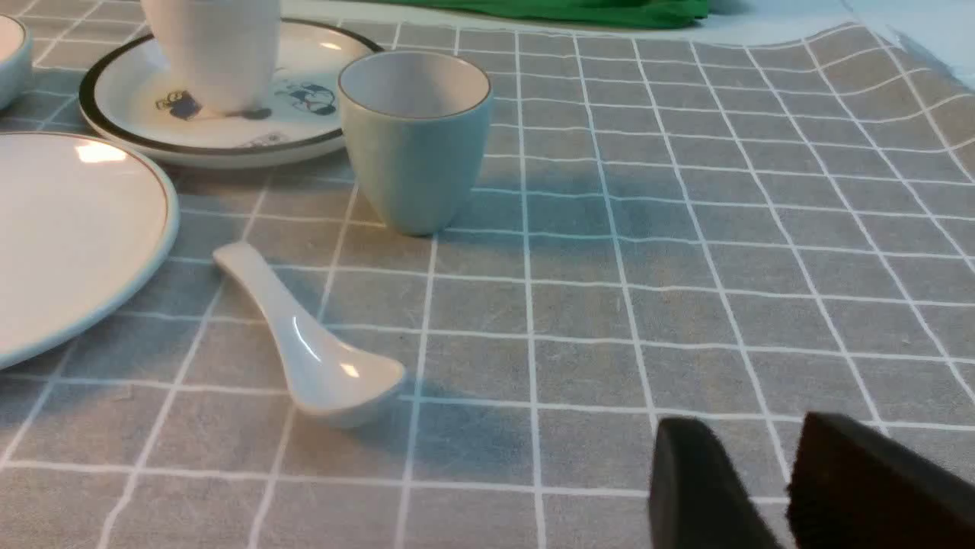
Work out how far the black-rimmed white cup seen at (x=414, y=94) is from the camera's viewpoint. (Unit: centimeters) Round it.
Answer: Approximately 36 cm.
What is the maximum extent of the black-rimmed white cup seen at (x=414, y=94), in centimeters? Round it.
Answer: Maybe 9 cm.
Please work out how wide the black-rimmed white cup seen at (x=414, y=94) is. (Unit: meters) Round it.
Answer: About 0.07 m.
